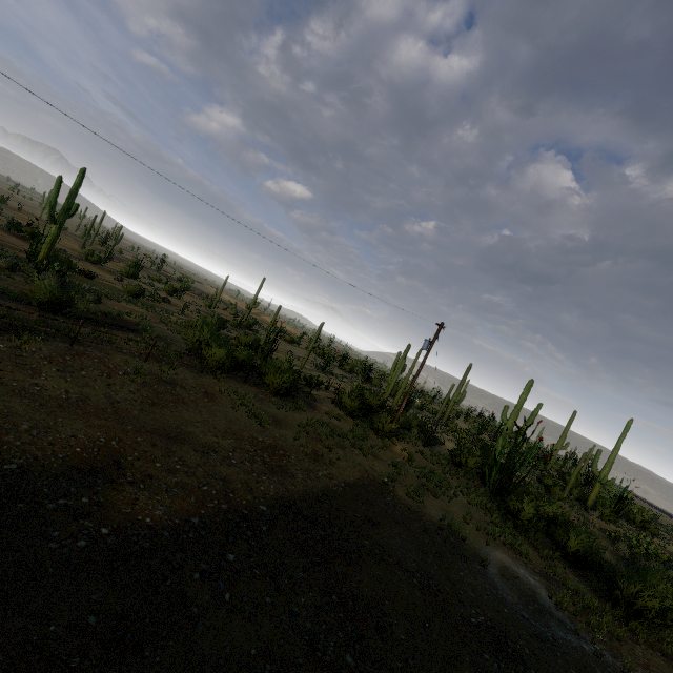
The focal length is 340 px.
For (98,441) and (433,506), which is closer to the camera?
(98,441)

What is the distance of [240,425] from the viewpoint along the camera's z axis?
1216 cm

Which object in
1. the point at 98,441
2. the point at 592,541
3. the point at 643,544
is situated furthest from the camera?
the point at 643,544

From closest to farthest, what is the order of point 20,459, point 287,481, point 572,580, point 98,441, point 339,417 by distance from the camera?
point 20,459 < point 98,441 < point 287,481 < point 572,580 < point 339,417

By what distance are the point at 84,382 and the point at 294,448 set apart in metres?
7.02

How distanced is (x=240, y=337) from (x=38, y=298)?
16590 mm

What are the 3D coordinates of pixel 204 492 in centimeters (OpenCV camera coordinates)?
(-284, 336, 724)

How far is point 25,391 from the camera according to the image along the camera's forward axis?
778 centimetres

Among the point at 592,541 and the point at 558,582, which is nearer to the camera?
the point at 558,582

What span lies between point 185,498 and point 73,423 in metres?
3.15

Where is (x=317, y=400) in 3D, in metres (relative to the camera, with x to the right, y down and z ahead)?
(-1.28, 4.17, 22.08)

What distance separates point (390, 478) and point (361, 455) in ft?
5.53

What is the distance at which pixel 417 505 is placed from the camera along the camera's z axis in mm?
13133

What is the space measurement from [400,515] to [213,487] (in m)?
6.73

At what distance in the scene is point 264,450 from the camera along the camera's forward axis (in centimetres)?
1121

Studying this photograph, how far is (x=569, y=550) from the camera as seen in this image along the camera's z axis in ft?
48.2

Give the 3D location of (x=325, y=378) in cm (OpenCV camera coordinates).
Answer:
(-132, 498, 4034)

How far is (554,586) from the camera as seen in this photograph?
11.9 metres

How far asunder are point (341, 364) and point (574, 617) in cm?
5159

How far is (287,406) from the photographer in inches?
653

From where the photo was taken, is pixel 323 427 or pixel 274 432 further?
pixel 323 427

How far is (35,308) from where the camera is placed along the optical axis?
45.9ft

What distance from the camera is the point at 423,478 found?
16938 mm
